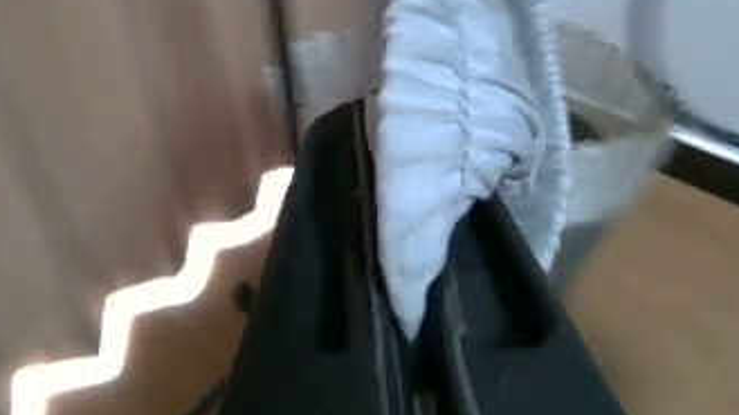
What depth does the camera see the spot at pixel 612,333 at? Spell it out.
Forty-eight inches.
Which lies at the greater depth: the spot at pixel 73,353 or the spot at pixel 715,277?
The spot at pixel 715,277.
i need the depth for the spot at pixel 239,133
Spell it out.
Forty-five inches.
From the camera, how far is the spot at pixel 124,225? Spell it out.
Forty-two inches.
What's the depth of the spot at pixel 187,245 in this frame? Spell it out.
Forty-seven inches.
